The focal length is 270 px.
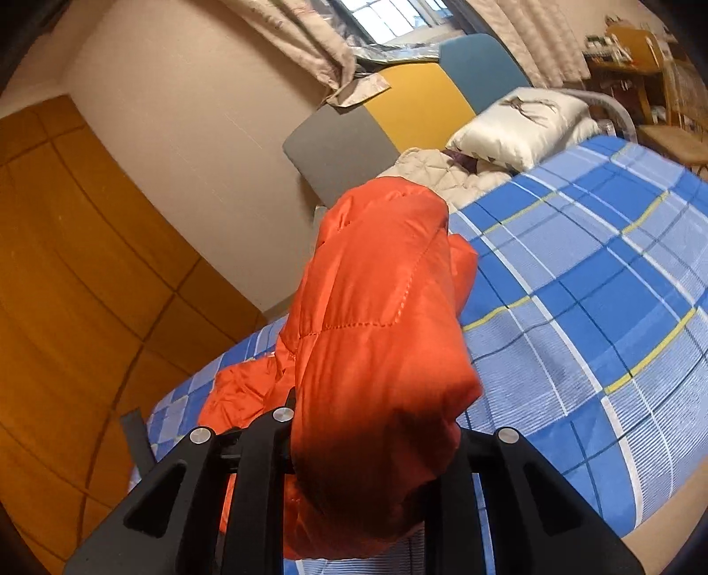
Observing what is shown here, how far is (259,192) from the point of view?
4.429 feet

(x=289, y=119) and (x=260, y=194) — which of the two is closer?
(x=289, y=119)

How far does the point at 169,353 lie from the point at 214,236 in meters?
0.76

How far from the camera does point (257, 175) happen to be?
1.29 m

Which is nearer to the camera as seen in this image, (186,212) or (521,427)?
(521,427)

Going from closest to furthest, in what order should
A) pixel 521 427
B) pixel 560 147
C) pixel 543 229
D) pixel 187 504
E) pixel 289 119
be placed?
pixel 187 504 → pixel 521 427 → pixel 543 229 → pixel 560 147 → pixel 289 119

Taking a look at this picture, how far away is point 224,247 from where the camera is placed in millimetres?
1536

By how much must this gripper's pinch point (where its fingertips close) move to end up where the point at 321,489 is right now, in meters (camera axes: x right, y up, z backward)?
(-0.011, -0.018, 0.066)

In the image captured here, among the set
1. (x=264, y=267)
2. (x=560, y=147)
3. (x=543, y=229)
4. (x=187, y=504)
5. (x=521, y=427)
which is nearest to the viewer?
(x=187, y=504)

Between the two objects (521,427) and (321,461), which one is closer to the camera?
(321,461)

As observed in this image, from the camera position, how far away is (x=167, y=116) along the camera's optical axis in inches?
39.01

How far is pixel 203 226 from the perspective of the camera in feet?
4.73

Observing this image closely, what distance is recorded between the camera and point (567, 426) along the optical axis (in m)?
0.17

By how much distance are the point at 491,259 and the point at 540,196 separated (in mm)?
172

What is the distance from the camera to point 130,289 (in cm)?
99.6

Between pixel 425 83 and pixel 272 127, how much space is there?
75.8 centimetres

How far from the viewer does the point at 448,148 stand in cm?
77.4

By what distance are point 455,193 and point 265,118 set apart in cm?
101.0

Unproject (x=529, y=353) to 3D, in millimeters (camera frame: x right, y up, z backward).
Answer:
(183, -60, -243)

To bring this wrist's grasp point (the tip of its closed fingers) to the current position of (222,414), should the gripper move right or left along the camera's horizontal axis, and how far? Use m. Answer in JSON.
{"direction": "left", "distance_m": 0.187}

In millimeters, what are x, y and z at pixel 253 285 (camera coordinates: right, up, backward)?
(-673, 75, -1723)

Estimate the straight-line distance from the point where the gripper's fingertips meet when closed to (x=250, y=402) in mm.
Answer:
263

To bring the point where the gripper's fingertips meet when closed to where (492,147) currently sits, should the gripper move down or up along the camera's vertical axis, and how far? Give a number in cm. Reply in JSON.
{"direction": "up", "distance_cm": 46.4}

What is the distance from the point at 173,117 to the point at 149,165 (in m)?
0.33

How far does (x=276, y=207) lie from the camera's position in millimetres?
1406

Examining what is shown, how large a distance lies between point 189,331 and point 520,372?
56.73 inches

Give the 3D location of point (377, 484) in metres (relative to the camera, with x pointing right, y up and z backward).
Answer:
(0.006, -0.048, -0.058)
